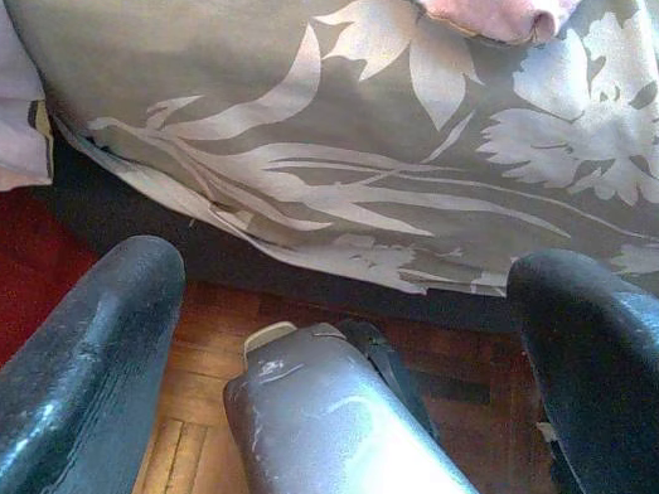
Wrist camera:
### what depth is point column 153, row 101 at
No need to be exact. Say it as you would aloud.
Twenty-five centimetres.

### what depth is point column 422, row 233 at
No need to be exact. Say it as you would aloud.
Thirty-two centimetres.

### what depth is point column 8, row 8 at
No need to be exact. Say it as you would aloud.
Twenty-one centimetres.

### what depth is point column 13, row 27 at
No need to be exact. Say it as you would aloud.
Twenty-two centimetres.

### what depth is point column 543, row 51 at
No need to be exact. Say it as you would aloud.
Twenty-one centimetres.

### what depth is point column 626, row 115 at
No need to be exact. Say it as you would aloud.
Twenty-two centimetres.

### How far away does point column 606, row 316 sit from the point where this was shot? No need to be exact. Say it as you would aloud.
Seven centimetres.

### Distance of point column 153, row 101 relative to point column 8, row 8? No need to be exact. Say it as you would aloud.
Seven centimetres.

